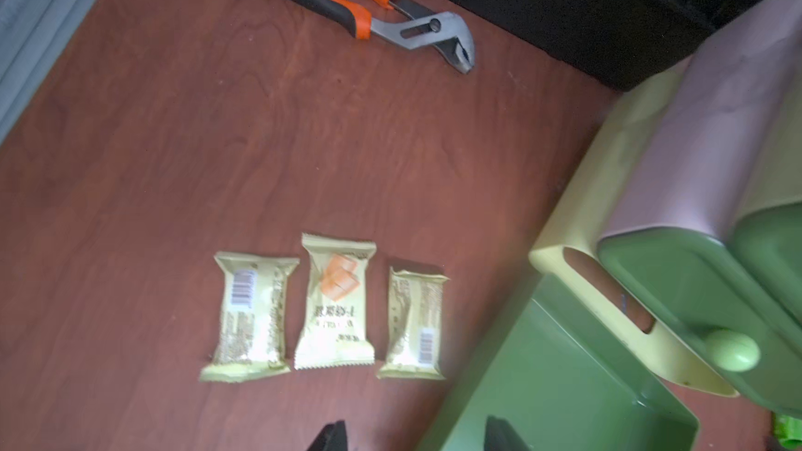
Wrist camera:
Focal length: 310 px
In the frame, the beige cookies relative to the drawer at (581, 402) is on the left.
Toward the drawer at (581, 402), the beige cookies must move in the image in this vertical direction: down.
